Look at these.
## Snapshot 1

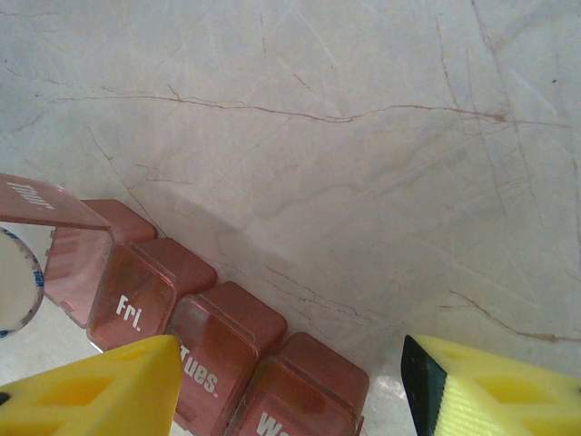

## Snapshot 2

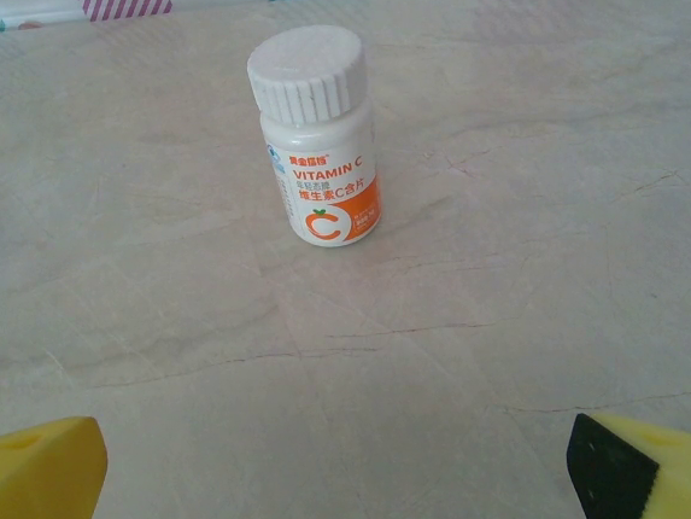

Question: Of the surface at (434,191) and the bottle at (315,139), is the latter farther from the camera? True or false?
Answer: false

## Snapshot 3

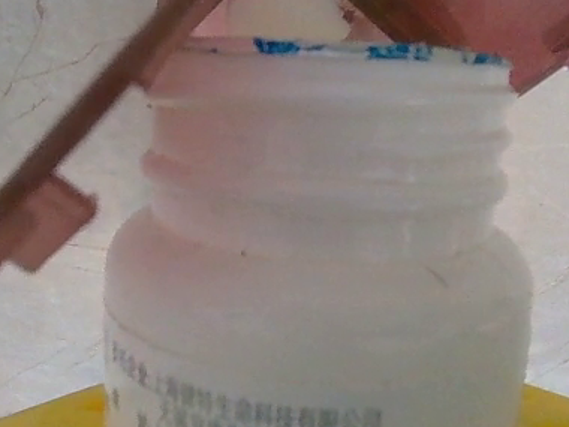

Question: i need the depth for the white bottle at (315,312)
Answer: 4.9 cm

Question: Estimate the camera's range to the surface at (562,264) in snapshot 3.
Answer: 14.6 cm

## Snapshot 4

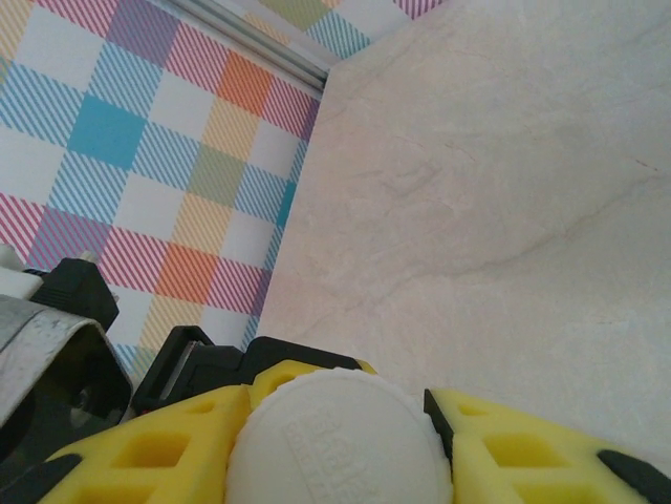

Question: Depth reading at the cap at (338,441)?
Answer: 7.8 cm

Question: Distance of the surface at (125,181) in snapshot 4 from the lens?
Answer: 63.4 cm

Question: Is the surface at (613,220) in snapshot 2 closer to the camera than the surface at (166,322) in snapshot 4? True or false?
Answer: true

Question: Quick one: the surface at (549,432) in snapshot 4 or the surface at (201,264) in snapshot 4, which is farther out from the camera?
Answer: the surface at (201,264) in snapshot 4

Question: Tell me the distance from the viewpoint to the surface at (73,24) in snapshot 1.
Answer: 13.7 cm

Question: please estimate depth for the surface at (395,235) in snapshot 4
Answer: 47.4 cm

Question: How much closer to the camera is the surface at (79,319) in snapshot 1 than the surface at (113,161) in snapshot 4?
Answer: 50.3 cm

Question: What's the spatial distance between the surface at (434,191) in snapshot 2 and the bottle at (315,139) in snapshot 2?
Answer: 8.3 cm

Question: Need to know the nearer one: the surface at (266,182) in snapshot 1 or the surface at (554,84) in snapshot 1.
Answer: the surface at (554,84) in snapshot 1

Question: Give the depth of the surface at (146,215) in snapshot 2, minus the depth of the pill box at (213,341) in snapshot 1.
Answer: 15.0 cm

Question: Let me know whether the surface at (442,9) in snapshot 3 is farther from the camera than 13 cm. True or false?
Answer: false

